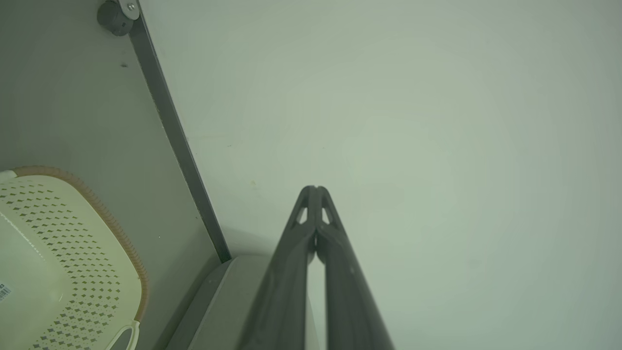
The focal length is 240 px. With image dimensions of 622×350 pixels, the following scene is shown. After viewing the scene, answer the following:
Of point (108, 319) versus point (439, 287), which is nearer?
point (108, 319)

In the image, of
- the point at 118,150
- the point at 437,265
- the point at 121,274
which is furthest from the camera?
the point at 437,265

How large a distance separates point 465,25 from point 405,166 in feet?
1.051

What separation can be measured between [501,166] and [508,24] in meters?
0.307

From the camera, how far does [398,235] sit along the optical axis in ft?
2.297

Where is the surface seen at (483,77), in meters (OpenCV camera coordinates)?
(0.370, -0.240, 0.495)

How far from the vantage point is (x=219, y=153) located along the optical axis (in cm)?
63.8

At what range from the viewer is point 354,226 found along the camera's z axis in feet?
2.334

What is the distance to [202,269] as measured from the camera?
0.793 m

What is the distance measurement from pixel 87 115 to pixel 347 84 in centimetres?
54.0

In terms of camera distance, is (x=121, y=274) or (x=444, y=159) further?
(x=444, y=159)

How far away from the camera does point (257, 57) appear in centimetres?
52.1

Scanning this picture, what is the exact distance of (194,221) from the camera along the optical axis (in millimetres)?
767

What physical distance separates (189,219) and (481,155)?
2.763 ft

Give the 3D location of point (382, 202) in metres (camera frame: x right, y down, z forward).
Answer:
(0.200, 0.044, 0.675)

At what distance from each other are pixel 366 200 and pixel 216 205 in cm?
45.0

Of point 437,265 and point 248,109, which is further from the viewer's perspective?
point 437,265

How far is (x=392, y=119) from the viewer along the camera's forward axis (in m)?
0.566

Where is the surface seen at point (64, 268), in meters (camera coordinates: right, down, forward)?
(-0.397, 0.129, 0.358)

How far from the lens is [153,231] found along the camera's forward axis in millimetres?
605

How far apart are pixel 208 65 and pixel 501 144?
0.711 m

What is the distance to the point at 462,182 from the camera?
23.58 inches

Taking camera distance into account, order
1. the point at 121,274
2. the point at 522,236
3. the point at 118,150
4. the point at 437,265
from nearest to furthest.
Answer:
the point at 121,274 < the point at 118,150 < the point at 522,236 < the point at 437,265
